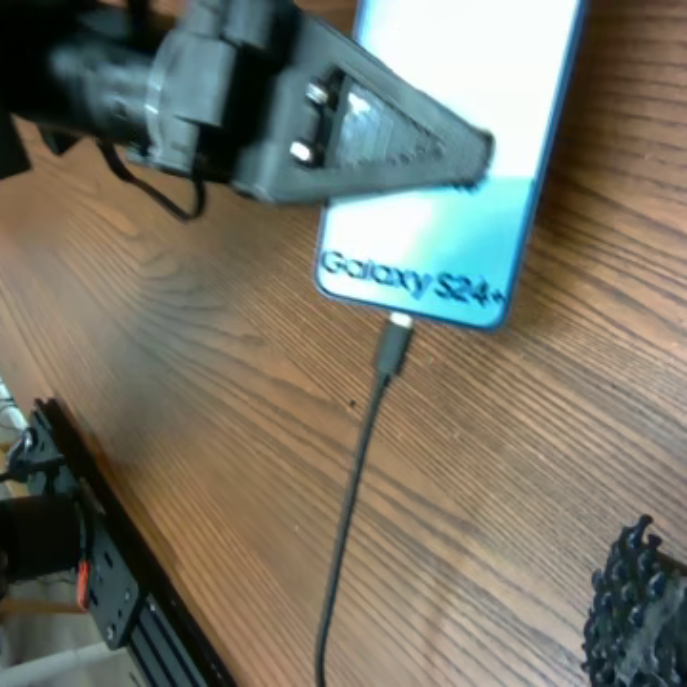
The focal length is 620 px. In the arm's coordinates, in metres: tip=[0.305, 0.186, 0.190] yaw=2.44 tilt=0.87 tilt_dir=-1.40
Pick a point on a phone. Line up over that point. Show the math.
Phone: pixel (420, 249)
Where the gripper would land: (650, 462)
Offset right in the picture ≈ -0.056 m
Offset up in the picture ≈ 0.080 m
Picture right, in the arm's axes = (cos(yaw), sin(yaw)) = (cos(2.44), sin(2.44)) = (-0.764, 0.645)
Picture up, in the arm's axes = (-sin(yaw), cos(yaw)) = (-0.645, -0.764)
Move = offset right × picture right + offset up × picture up = -0.056 × (-0.764, 0.645) + 0.080 × (-0.645, -0.764) = (-0.009, -0.097) m
New position = tip + move = (0.305, 0.186) + (-0.009, -0.097) = (0.296, 0.089) m
Distance to move = √((-0.009)² + (-0.097)²) = 0.097 m
Lined up to begin with (within 0.02 m)? 0.097 ≥ 0.02, so no
